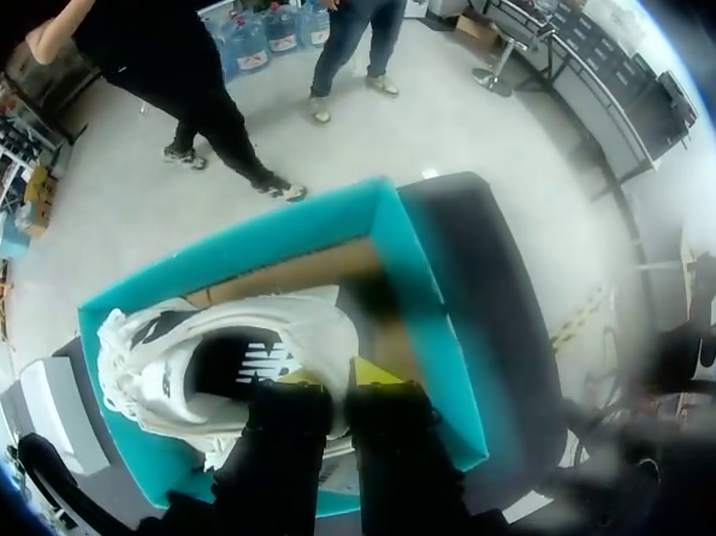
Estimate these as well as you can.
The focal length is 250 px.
**Question:** Which one is more distant from the lens: the spot at column 176, row 418 or the spot at column 428, row 78? Answer in a sentence.
**Answer:** Between the spot at column 176, row 418 and the spot at column 428, row 78, the more distant from the lens is the spot at column 428, row 78.

**Question:** the depth at the spot at column 262, row 88? Answer in a sentence.
**Answer:** The distance between the lens and the spot at column 262, row 88 is 52.7 inches.

**Question:** At what distance from the camera does the spot at column 130, row 226 appear? Answer in a sentence.
**Answer:** The camera is separated from the spot at column 130, row 226 by 44.7 inches.

**Question:** Let me know the depth of the spot at column 236, row 258. Answer in a sentence.
**Answer:** From the look of it, the spot at column 236, row 258 is 10.3 inches from the camera.

**Question:** From the camera's point of view, is the spot at column 368, row 164 or the spot at column 443, row 284 farther away? Answer in a sentence.
**Answer:** Of the spot at column 443, row 284 and the spot at column 368, row 164, the one sitting further away is the spot at column 368, row 164.

**Question:** The spot at column 236, row 258 is how far from the spot at column 130, row 226? Answer in a sentence.
**Answer:** Measured point to point, the spot at column 130, row 226 and the spot at column 236, row 258 are 63.4 inches apart.

